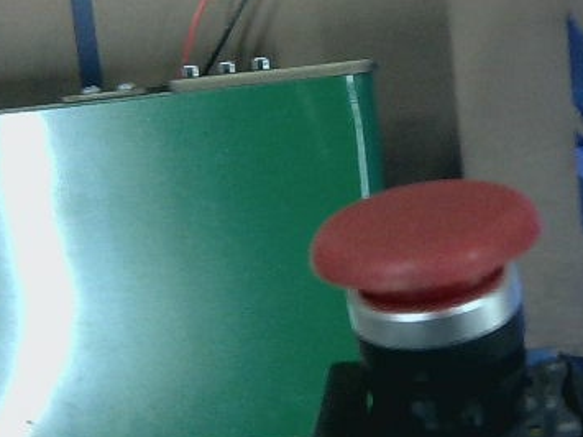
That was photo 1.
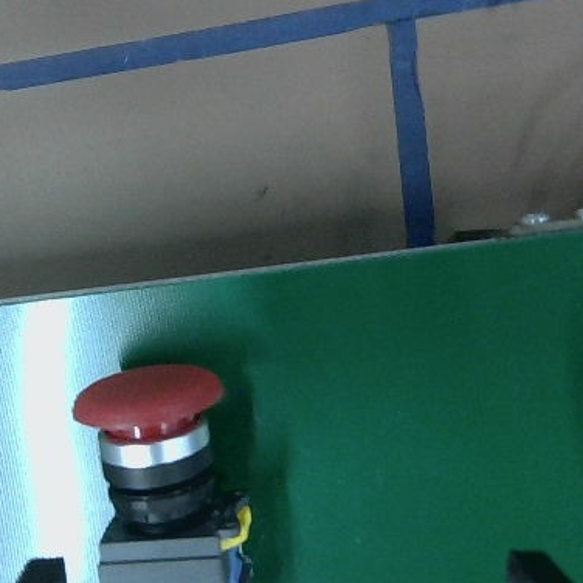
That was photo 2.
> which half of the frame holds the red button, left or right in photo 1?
Right.
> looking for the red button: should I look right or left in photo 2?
Left.
